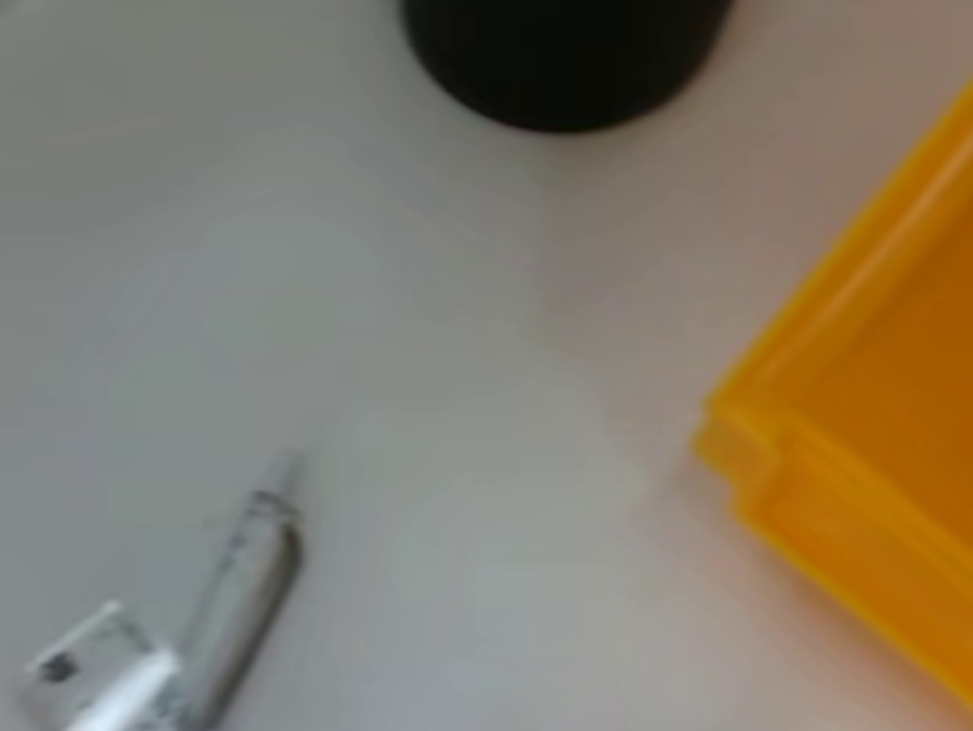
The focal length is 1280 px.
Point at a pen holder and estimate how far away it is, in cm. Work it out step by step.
Position in the image: (565, 33)
Edges: (416, 56), (707, 56)
Apparent size = 707 - 416 = 291 px
Actual size ≈ 6.7 cm
Distance from the camera = focal length × actual size / apparent size = 1280 × 6.7 / 291 = 29.5 cm
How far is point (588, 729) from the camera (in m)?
0.263
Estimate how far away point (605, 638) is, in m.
0.268
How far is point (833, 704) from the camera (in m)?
0.264
